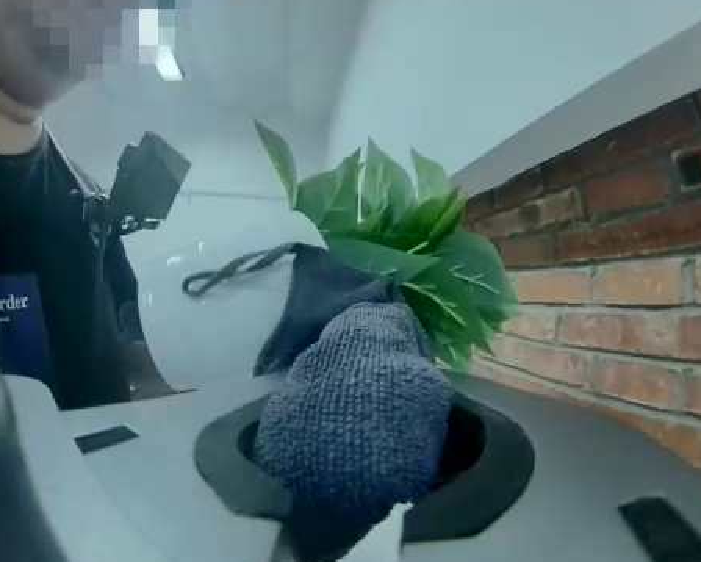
* **camera proximity the point at (565, 107) vs the point at (244, 58):** The point at (565, 107).
* **camera-to-point at (309, 94) distance:** 6.7ft.
* **the point at (329, 94) depth (from camera):** 6.6ft.
* **closest between the point at (413, 132) and the point at (238, 224):** The point at (413, 132).
